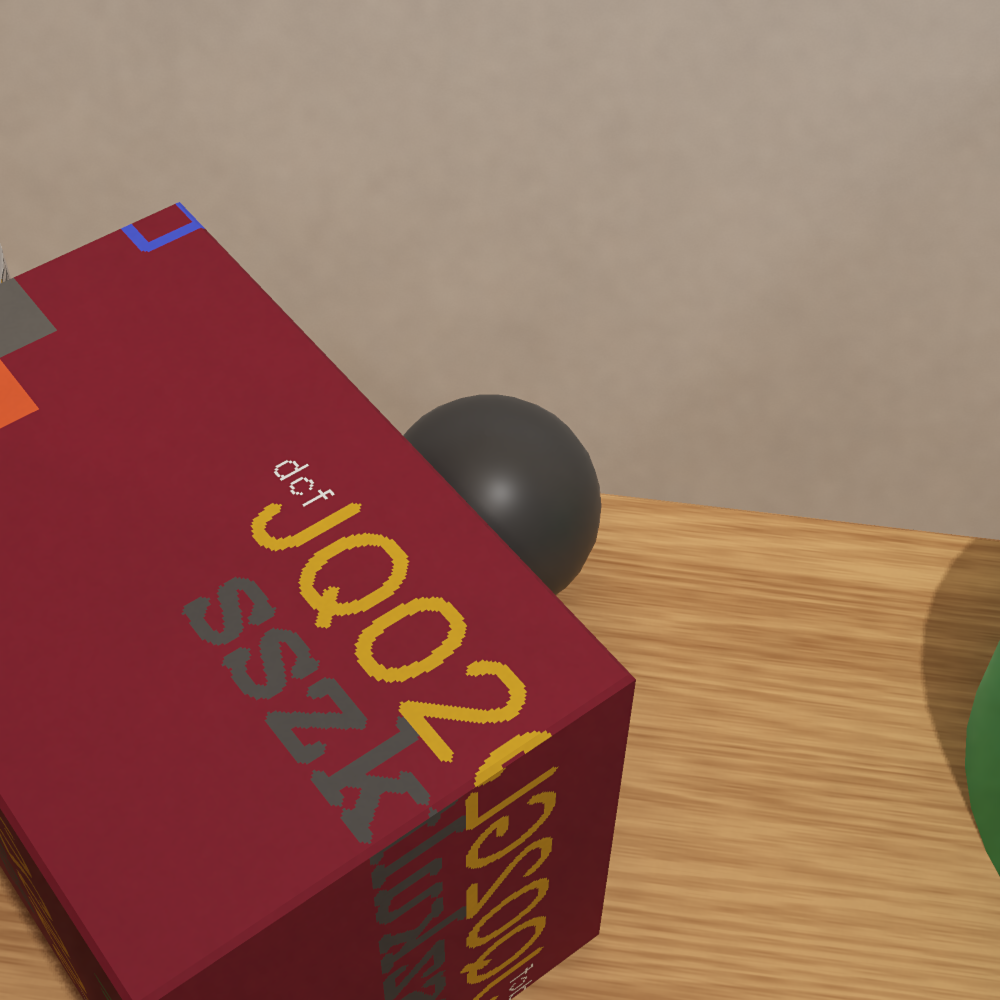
> distance camera the spot at pixel [972, 22]
A rough figure will do. Write numbers in words.
sixty-two centimetres
> How far away from the viewer does the spot at pixel [319, 634] sit? A rough figure will do. Write numbers in words.
twenty-one centimetres
> Depth reading at the spot at pixel [175, 575]? A rough figure will do. Write numbers in words.
twenty-one centimetres
